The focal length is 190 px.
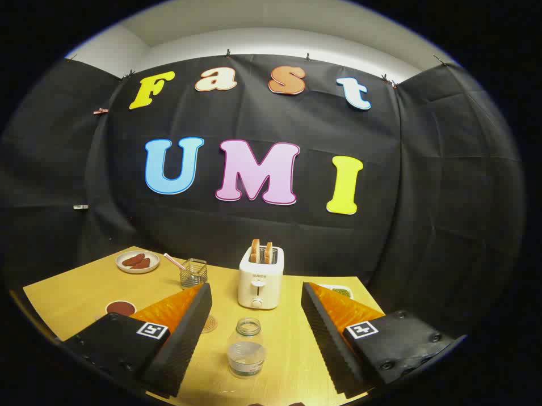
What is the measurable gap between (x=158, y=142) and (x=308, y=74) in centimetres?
90.5

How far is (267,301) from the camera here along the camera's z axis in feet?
1.48

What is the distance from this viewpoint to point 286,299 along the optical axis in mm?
526

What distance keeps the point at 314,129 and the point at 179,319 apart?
2.912ft

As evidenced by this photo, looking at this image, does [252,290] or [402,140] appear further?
[402,140]

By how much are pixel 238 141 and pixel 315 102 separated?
0.45m

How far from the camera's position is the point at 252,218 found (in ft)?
2.65

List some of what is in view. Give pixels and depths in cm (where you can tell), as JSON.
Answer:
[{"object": "bottle", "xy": [246, 347]}, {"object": "small white dish", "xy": [342, 291]}, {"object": "round coaster", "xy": [209, 324]}, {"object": "white plate", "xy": [137, 261], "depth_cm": 59.9}, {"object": "wire mesh holder", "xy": [193, 273]}, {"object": "bench", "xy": [66, 294]}]

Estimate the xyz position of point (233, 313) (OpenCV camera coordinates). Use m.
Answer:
(-0.098, 0.346, 0.417)

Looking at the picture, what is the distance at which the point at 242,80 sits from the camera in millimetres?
765

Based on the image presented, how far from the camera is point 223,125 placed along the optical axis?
2.574 feet

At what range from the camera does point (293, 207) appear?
805mm

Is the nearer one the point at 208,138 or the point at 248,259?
the point at 248,259

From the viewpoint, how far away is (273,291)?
45.0cm

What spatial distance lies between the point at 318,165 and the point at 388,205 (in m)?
0.43

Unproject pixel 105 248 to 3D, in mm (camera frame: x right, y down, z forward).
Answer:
(-1099, 337, 830)

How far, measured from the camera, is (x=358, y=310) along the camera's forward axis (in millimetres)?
88
